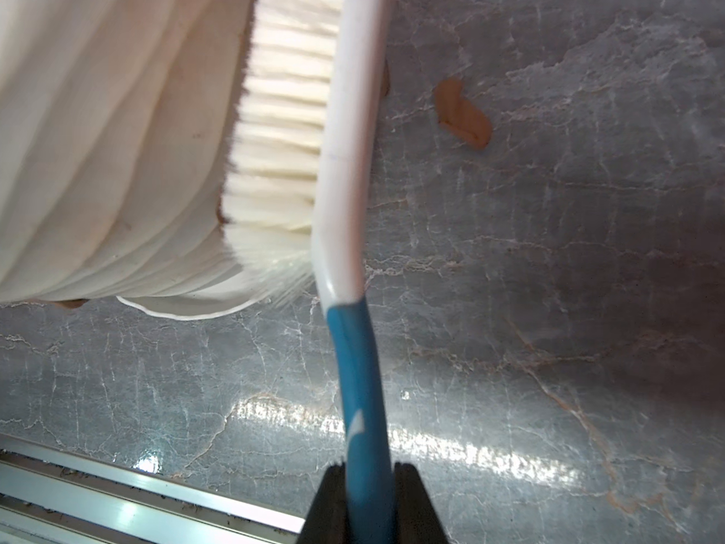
camera-to-loose flake at (465,115) distance (centimeters): 21.5
the spot at (687,243) depth (centimeters): 18.6
camera range to the spot at (553,377) (centimeters): 19.5
farther item, the spot at (621,387) vs the spot at (277,184): spot at (621,387)
closer: the spot at (662,222) or the spot at (247,423): spot at (662,222)
the spot at (412,274) camera depth (centimeters): 21.6
the loose flake at (465,115) distance from the spot at (277,184) (centimeters): 16.6
